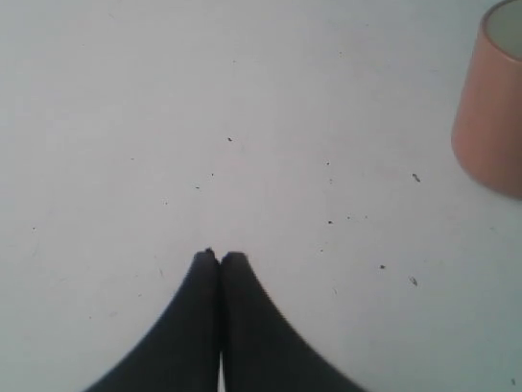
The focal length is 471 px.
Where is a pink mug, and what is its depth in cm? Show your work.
Position in the image: (492, 128)
Edge pixels: (487, 13), (487, 187)
Size in pixels = 187 - 13 = 174 px
Physical size ≈ 9.7 cm
Distance = focal length · physical size / size in pixels = 471 · 9.7 / 174 = 26.3 cm
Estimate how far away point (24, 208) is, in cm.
33.8
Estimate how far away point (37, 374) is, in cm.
24.3
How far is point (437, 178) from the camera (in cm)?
29.0
